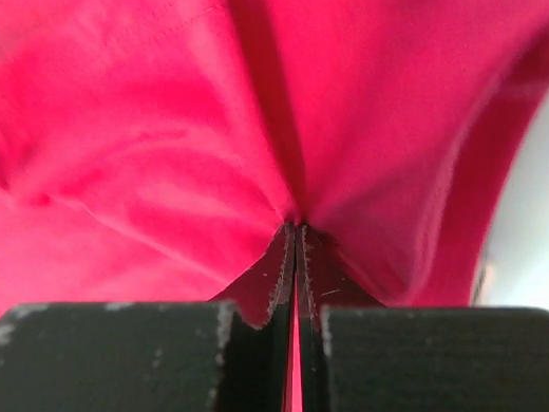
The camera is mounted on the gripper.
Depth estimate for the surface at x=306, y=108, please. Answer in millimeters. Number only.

131

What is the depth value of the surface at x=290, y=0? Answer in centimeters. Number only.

11.9

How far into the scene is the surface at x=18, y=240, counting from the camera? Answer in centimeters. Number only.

25.5

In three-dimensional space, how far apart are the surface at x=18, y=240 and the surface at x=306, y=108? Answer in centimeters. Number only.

21.2

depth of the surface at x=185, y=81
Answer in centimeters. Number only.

14.8

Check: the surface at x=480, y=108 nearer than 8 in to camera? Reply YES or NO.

YES

